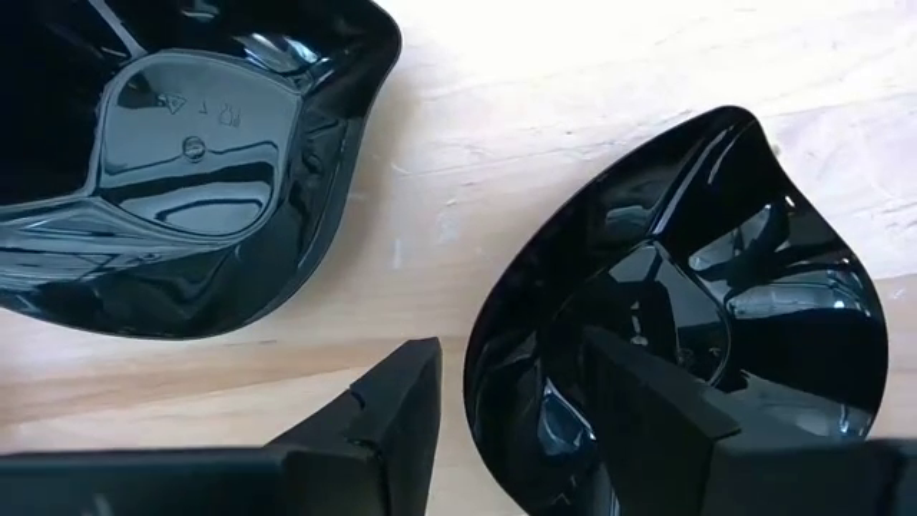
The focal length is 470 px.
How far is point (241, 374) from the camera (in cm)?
12.2
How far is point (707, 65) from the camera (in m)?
0.119
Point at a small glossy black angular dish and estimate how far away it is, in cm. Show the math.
Position in the image: (689, 258)
Edges: (466, 368), (854, 255)
Size in the image = √((854 − 466)² + (368 − 255)²) = 404 px
Actual size ≈ 9.8 cm
Depth = focal length × actual size / size in the image = 470 × 9.8 / 404 = 11.4 cm
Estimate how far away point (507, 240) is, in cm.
12.1
